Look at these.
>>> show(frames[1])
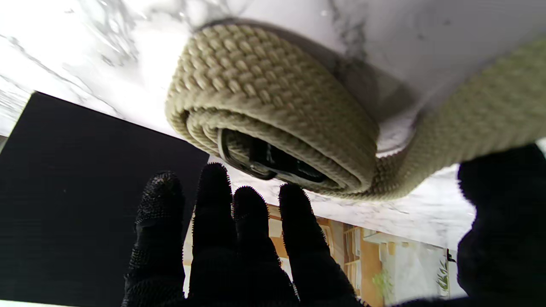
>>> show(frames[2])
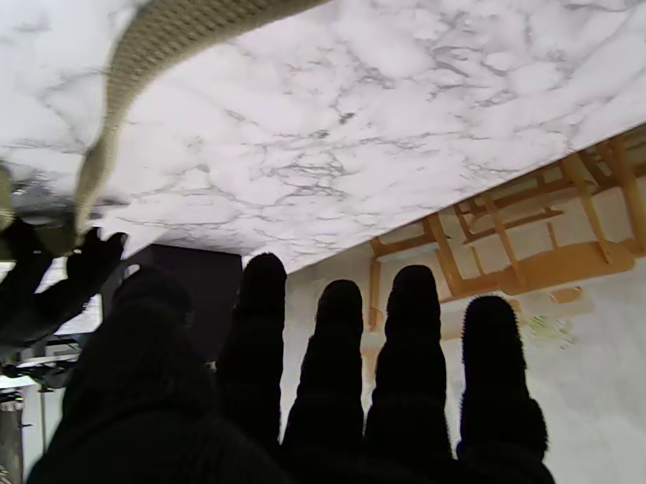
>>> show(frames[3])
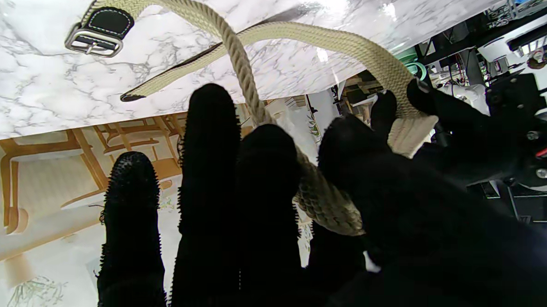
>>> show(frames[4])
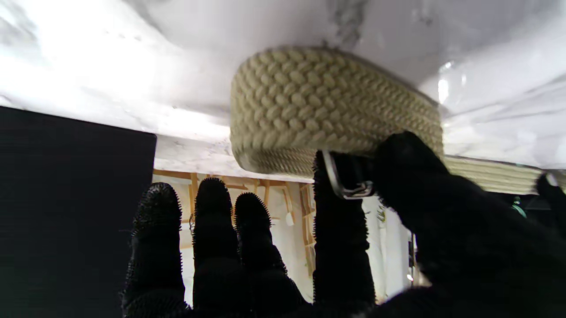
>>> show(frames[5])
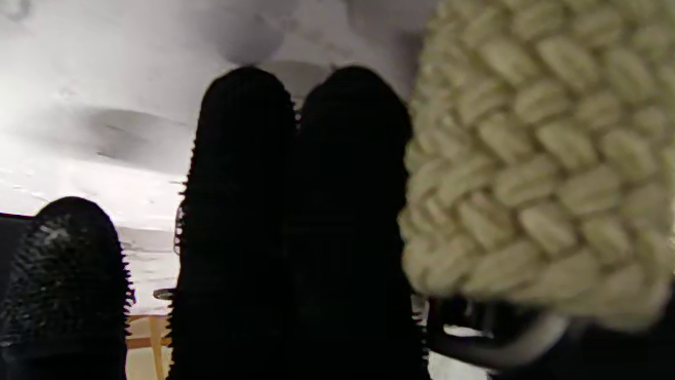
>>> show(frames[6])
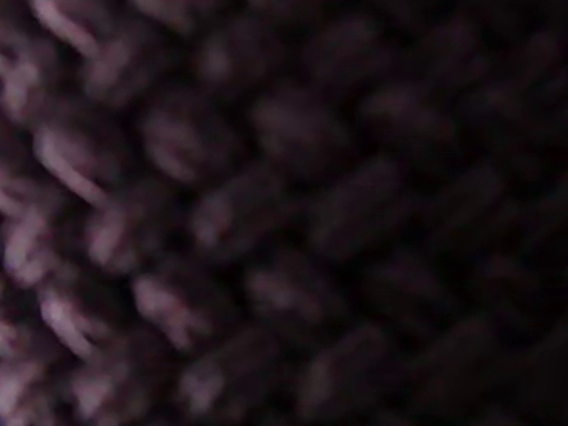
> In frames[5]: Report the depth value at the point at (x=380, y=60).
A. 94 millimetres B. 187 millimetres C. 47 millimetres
A
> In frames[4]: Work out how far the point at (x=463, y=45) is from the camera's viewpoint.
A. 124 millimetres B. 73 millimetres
B
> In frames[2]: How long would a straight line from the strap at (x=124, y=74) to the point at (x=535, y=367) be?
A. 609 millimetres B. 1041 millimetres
A
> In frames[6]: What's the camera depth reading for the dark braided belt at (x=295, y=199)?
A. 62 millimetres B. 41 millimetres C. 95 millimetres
A
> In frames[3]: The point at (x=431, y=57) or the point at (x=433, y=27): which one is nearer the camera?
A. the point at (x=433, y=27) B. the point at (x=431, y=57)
A
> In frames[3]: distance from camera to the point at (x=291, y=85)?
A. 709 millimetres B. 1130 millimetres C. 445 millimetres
A
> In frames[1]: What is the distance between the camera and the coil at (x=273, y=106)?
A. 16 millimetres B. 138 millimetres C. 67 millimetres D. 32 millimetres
C
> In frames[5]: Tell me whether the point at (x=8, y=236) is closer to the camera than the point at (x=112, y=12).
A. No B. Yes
A
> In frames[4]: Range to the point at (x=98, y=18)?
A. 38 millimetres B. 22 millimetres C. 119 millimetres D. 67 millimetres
D
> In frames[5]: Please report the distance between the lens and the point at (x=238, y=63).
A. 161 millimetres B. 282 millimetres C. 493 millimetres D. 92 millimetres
D
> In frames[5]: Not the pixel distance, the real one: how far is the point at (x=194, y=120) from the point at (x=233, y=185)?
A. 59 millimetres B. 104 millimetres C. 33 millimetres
C
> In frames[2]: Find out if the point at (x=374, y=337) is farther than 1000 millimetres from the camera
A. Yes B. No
B
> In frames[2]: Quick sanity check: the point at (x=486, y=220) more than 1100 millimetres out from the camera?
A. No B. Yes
A
